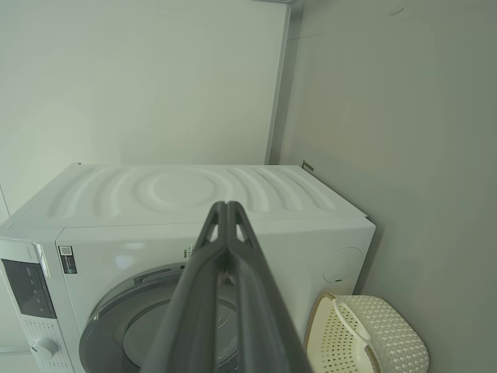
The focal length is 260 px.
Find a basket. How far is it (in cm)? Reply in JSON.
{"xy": [380, 345], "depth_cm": 44.6}
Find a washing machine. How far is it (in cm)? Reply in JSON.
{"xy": [94, 244], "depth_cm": 51.9}
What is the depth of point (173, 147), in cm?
106.0
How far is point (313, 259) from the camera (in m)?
0.57
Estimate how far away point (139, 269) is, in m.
0.54
